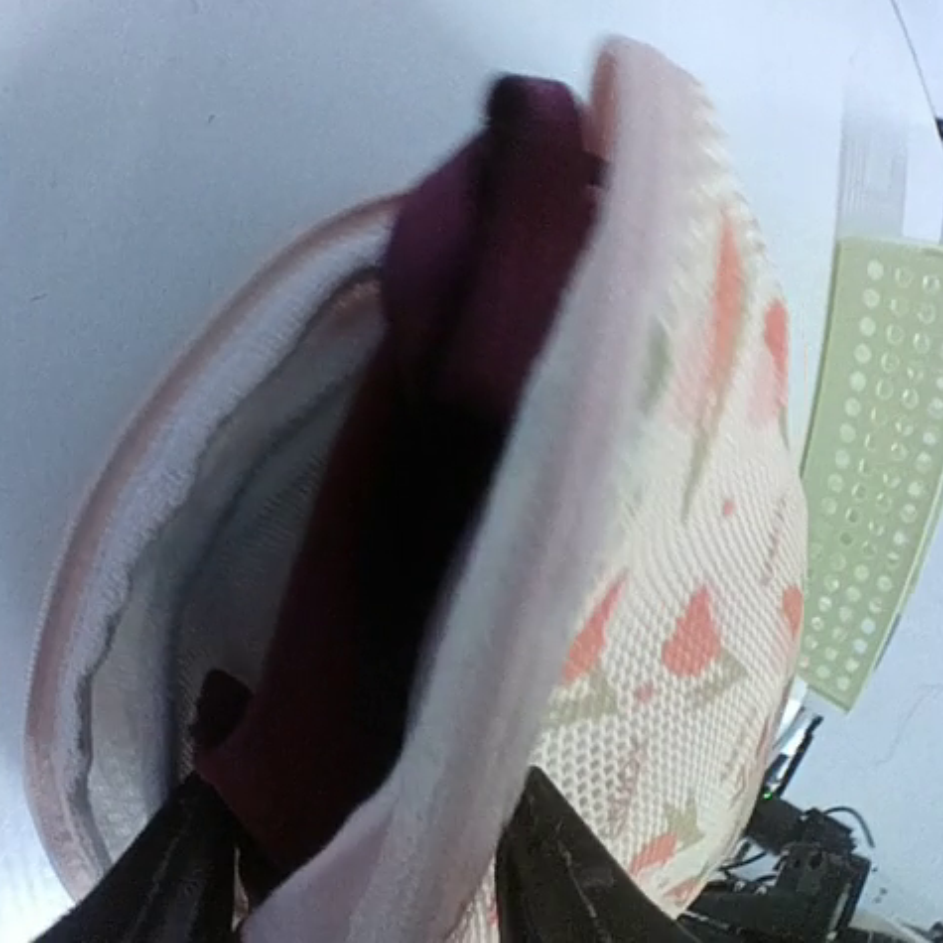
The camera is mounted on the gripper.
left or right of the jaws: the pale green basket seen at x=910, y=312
From what I can see, right.
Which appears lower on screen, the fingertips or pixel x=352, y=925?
In the picture, pixel x=352, y=925 appears lower than the fingertips.
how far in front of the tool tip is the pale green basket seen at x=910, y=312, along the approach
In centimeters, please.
About 20.0 cm.
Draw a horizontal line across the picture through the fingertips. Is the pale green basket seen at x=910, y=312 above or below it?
In the picture, the pale green basket seen at x=910, y=312 is above the fingertips.
